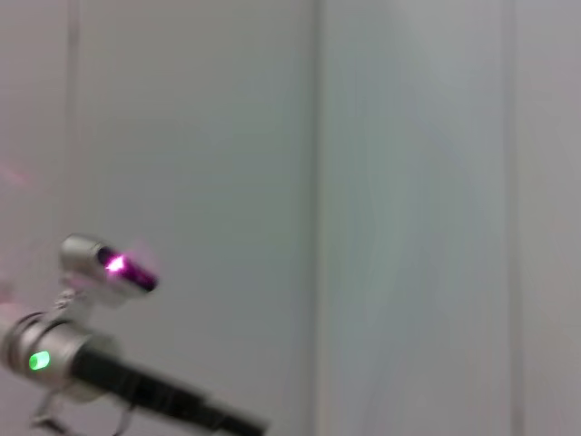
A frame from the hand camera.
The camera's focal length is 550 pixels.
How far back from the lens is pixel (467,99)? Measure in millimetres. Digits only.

628

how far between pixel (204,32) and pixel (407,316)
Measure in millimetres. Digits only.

500

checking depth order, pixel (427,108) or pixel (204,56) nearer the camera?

pixel (427,108)

